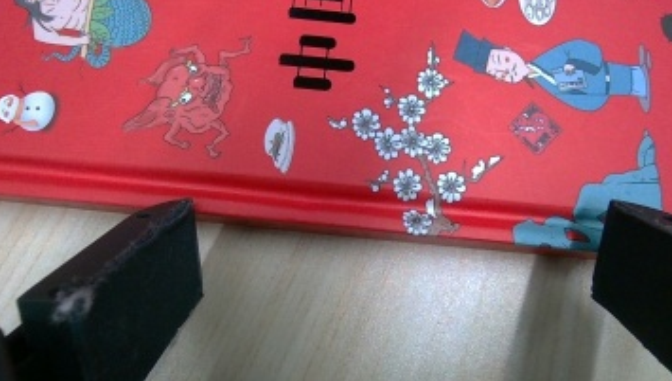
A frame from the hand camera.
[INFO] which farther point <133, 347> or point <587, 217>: point <587, 217>
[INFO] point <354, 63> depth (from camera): 94 mm
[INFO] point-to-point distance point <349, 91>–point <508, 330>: 67 mm
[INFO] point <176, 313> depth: 74 mm
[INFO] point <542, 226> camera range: 85 mm
